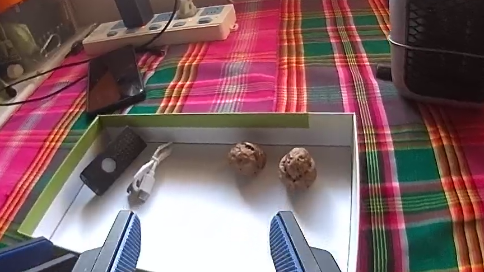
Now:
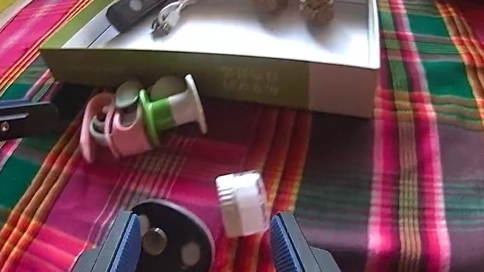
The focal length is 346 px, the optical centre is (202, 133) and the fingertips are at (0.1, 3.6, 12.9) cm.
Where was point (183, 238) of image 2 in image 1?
out of view
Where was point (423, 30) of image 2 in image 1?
[410, 175]
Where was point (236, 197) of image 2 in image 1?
out of view
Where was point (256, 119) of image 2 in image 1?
out of view
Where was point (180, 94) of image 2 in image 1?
out of view
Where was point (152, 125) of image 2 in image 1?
out of view
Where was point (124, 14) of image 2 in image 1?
[98, 177]
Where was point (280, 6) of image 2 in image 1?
[258, 169]
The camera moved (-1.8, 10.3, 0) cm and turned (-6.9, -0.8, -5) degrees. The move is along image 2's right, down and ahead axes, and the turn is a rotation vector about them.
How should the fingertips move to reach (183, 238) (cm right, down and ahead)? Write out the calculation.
In image 1: out of view, so can't triangulate
Estimated depth: about 13.5 cm
Right of the camera: about -0.7 cm
Down from the camera: about 4.3 cm
From the fingertips = (right, down, depth) - fingertips = (-0.7, 4.3, 13.5) - (0.1, 3.6, 12.9) = (-0.8, 0.7, 0.6) cm
If I closed now, would that point be between the fingertips? yes
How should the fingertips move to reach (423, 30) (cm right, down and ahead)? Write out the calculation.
In image 1: (410, 175)
Lens distortion: too large to triangulate
Estimated depth: about 23.1 cm
Right of the camera: about 18.1 cm
Down from the camera: about -8.4 cm
From the fingertips = (right, down, depth) - fingertips = (18.1, -8.4, 23.1) - (0.1, 3.6, 12.9) = (18.0, -12.0, 10.2) cm
If I closed now, would that point be between the fingertips? no
